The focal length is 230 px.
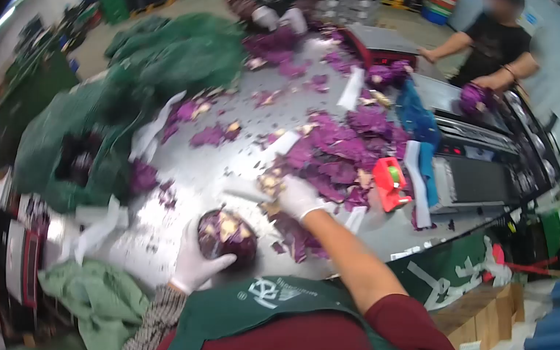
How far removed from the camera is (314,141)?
2.056 feet

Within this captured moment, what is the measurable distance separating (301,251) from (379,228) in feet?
0.73

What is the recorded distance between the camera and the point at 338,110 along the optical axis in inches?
27.40

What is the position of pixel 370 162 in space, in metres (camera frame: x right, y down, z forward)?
(0.251, -0.039, 0.588)

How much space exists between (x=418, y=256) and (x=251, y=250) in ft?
4.47

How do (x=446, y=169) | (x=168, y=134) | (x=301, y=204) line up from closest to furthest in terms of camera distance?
(x=301, y=204) < (x=446, y=169) < (x=168, y=134)

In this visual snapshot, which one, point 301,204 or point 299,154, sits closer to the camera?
point 301,204

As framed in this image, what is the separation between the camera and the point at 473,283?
1.15 m

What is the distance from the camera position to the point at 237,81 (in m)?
0.74

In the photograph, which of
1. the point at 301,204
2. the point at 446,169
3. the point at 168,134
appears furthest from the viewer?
the point at 168,134

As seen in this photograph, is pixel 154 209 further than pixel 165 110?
No

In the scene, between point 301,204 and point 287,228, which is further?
point 287,228

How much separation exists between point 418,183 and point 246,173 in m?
0.48

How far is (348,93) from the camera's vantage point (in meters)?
0.72

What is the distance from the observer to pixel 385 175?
1.736 ft

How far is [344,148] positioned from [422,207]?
27.9 centimetres

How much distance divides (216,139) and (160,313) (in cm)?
48.0

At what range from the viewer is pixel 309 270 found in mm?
475

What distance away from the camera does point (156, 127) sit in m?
0.64

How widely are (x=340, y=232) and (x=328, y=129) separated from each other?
380 mm

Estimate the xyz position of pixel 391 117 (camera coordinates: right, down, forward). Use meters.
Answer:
(0.384, -0.206, 0.694)

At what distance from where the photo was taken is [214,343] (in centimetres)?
16.0

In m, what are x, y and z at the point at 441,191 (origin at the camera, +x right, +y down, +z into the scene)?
(0.430, 0.035, 0.484)
